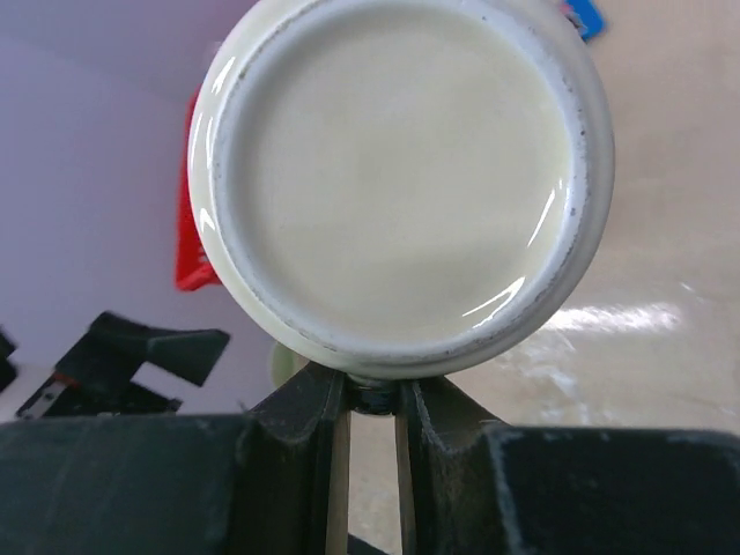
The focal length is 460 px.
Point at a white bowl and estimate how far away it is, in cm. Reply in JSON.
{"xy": [556, 49], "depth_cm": 7.5}
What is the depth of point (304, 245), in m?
0.089
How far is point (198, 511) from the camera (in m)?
0.030
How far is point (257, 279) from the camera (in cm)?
8.8
